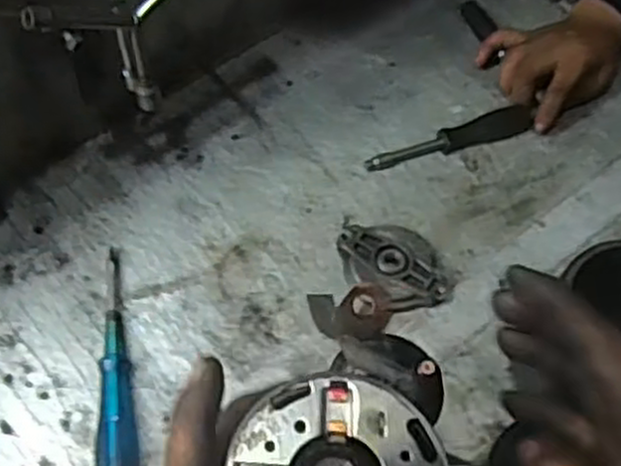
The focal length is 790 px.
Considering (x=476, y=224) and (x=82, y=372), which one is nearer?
(x=82, y=372)

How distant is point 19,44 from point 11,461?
301mm

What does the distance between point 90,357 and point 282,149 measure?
0.812 feet

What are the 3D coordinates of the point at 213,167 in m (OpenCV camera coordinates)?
(-0.087, -0.058, 0.688)

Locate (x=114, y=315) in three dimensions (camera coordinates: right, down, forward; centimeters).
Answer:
(-15.1, 6.3, 59.4)

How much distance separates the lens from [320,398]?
0.281 m

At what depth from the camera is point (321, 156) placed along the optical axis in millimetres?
702

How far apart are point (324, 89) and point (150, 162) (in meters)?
0.177

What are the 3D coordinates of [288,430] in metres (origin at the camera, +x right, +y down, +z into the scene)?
(-0.008, 0.068, 0.276)

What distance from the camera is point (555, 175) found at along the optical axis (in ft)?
2.323

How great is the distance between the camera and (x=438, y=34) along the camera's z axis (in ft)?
2.542

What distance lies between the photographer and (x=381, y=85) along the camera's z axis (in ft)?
2.434

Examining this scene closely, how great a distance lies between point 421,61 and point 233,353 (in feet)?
1.120

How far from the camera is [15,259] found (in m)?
0.630

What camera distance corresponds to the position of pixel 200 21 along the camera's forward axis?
0.680 m

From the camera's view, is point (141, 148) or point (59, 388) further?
point (141, 148)

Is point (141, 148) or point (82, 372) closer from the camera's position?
point (82, 372)

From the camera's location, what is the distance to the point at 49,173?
67.4 centimetres

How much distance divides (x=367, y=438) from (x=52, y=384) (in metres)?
0.378

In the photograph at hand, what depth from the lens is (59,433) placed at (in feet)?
1.857

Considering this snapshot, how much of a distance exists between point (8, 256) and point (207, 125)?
21.0cm
